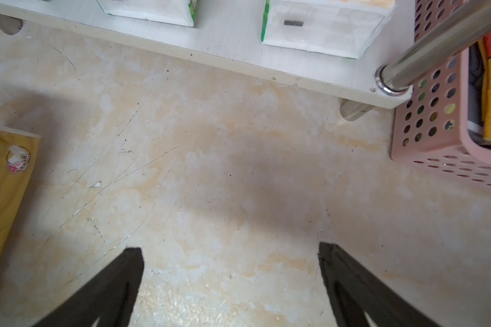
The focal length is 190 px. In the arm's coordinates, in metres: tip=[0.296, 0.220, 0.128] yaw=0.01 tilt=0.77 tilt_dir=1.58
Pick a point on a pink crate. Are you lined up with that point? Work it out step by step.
Pink crate: pixel (433, 145)
Where the gripper would land, going straight down: (230, 237)
Offset right in the image ~ 0.184 m
Offset up in the image ~ 0.078 m
Image right, in the arm's axes = (cos(yaw), sin(yaw)) = (cos(0.01), sin(0.01)) = (1.000, 0.010)
Image up, in the arm's axes = (-sin(yaw), cos(yaw)) = (-0.010, 1.000)
Move = offset right * image right + offset up * image up = 0.184 * (1.000, 0.010) + 0.078 * (-0.010, 1.000) = (0.183, 0.080) m
Target = tip + move = (0.296, 0.220) + (0.183, 0.080) = (0.479, 0.300) m
Length of the move = sqrt(0.183**2 + 0.080**2) = 0.200 m
Lined up (within 0.02 m)? 0.200 >= 0.02, so no
